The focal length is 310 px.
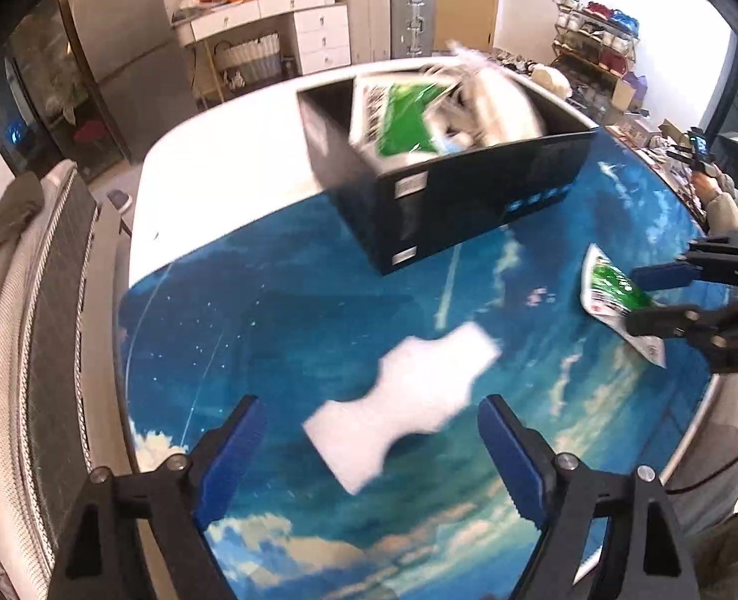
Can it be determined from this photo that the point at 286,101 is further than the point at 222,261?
Yes

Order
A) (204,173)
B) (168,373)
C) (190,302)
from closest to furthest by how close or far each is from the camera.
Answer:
1. (168,373)
2. (190,302)
3. (204,173)

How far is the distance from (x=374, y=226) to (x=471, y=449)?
0.12 m

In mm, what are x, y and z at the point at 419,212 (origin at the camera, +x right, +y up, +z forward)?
(26, 45, 154)

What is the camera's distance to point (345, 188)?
174 mm

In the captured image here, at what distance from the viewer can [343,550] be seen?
0.366 ft

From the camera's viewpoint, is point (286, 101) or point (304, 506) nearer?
point (304, 506)

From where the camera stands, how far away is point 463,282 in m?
0.18

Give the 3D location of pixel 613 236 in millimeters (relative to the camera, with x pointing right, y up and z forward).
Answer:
(213, 59, 202)

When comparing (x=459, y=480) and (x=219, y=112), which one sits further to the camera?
(x=219, y=112)

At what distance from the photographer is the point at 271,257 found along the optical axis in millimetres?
197

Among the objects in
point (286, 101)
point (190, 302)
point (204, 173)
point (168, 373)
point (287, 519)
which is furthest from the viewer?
point (286, 101)

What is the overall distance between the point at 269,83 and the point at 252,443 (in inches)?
82.50

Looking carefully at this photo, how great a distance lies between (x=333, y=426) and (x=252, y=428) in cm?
5.7

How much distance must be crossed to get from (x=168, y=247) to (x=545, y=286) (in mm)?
284

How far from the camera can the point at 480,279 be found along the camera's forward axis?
18.3cm

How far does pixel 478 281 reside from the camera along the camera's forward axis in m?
0.18

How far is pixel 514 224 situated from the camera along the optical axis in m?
0.21

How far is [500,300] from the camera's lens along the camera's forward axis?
6.90 inches

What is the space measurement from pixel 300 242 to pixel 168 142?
30.8cm

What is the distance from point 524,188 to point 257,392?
20.6 centimetres

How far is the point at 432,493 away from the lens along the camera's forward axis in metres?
0.12

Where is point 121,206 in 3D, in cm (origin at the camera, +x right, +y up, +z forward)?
(-119.7, 46.9, 108.0)
